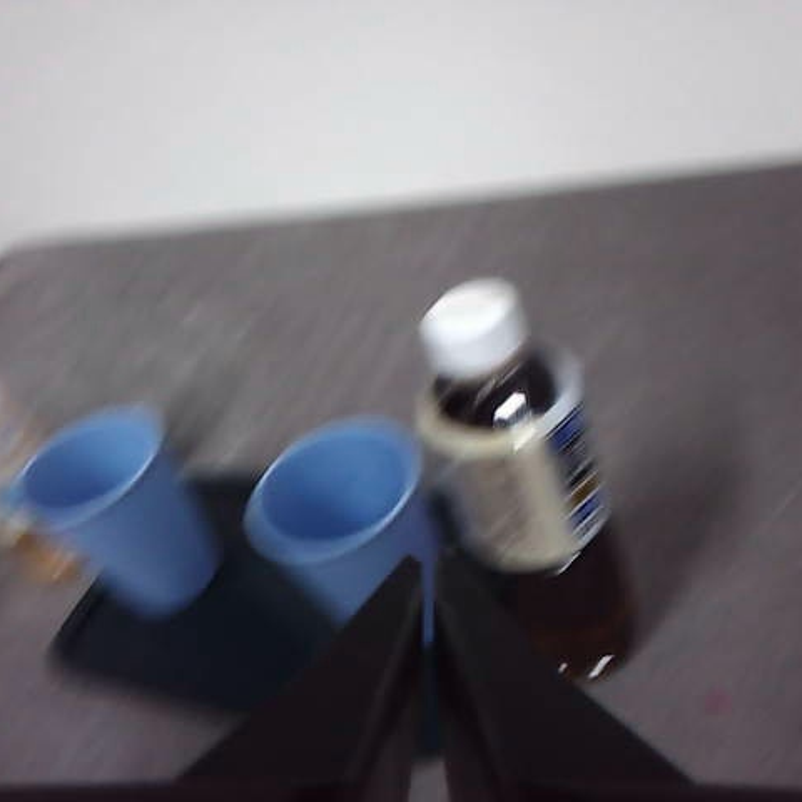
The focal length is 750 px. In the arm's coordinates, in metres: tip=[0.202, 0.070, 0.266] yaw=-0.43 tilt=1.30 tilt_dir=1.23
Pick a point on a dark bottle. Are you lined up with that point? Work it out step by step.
Dark bottle: pixel (523, 470)
Spot straight below the gripper: below the picture
Gap right in the picture ≈ 0.008 m
Gap up in the picture ≈ 0.112 m
Picture right, in the arm's axes = (cos(yaw), sin(yaw)) = (cos(-0.43), sin(-0.43)) = (0.909, -0.417)
Picture up, in the arm's axes = (-sin(yaw), cos(yaw)) = (0.417, 0.909)
Move = gap right · picture right + gap up · picture up = 0.008 · (0.909, -0.417) + 0.112 · (0.417, 0.909) = (0.054, 0.098) m
Goal = tip + move = (0.202, 0.070) + (0.054, 0.098) = (0.256, 0.168) m
Length of the move = √(0.054² + 0.098²) = 0.112 m
Lined up (within 0.02 m)? 0.112 ≥ 0.02, so no
